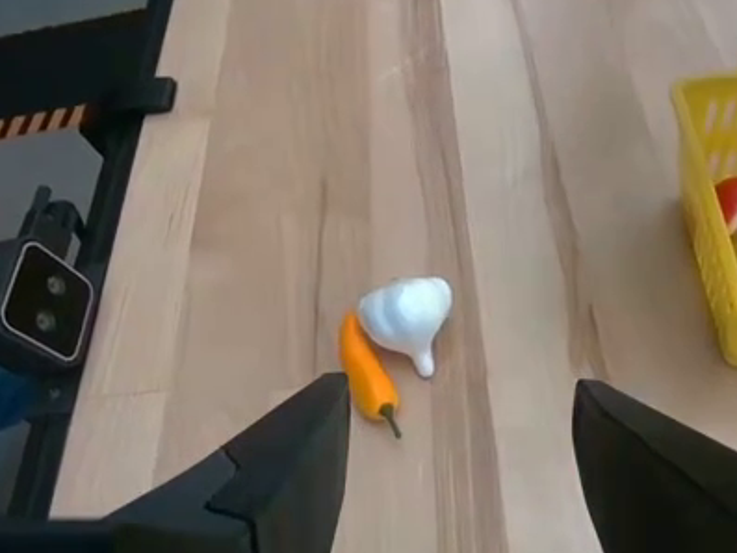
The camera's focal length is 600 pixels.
The range from the camera to the point at 400,205 is 29.9 centimetres.
A straight line from the point at 28,257 to the point at 708,8 would be 36.5 centimetres long.
From the look of it, the point at 504,115 is 31.5 centimetres from the camera.
The point at 632,175 sits 27.9 centimetres from the camera.
From the camera's viewpoint, the closer of the point at 708,8 and the point at 28,257 is the point at 28,257.
The point at 297,0 sits 40.7 centimetres from the camera.
The point at 435,401 is at a depth of 24.2 centimetres.
The 3D distance between the point at 435,401 and the point at 297,0 comes to 29.3 centimetres.
